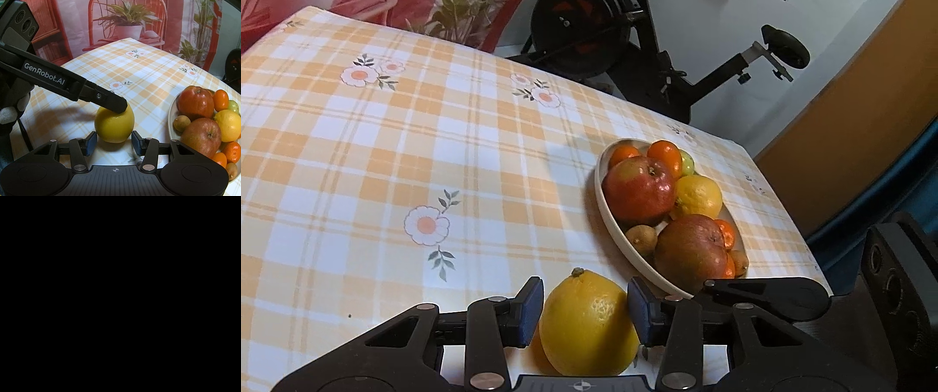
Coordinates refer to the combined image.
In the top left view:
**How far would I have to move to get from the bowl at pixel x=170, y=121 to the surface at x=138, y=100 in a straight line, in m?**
Roughly 0.082 m.

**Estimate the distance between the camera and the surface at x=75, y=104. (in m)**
Roughly 0.232 m.

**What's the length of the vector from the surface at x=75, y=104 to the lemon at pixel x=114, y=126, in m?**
Roughly 0.143 m.

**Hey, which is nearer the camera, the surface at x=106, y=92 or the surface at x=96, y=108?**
The surface at x=106, y=92.

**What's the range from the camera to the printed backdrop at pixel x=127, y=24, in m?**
Roughly 0.505 m.

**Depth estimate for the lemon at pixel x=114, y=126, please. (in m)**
Roughly 0.121 m.

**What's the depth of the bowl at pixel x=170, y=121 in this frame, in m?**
Roughly 0.169 m.

